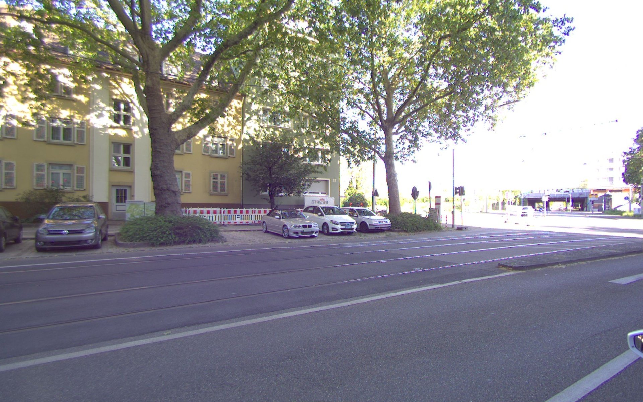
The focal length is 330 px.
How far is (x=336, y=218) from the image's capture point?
17450 mm

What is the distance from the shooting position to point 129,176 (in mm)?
23464

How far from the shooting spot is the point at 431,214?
21.8 meters

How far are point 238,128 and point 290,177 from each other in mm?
6826

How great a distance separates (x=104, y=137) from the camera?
74.2 ft

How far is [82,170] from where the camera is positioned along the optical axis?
22.1m

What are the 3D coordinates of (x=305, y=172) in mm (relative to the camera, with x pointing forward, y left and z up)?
(26146, 1491, 2361)

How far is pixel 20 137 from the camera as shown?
2042 centimetres

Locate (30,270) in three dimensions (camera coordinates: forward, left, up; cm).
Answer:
(688, 612, -135)

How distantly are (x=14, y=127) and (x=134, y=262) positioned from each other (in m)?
19.8

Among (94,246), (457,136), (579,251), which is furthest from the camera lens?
(457,136)

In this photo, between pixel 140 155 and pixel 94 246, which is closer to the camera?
pixel 94 246

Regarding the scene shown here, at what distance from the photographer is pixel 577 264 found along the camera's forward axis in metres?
8.23

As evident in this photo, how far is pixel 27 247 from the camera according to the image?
11.3 metres

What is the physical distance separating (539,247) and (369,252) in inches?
237

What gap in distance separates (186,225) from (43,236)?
4.43 meters

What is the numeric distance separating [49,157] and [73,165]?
1.30 m

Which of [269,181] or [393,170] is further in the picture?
[269,181]

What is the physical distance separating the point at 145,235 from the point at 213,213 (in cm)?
826

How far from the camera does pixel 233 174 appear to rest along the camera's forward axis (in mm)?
27713

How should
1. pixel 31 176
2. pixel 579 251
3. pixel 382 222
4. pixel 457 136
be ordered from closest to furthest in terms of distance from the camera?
1. pixel 579 251
2. pixel 382 222
3. pixel 31 176
4. pixel 457 136

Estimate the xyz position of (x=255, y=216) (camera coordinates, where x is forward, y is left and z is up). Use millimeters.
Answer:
(22220, 4653, -856)
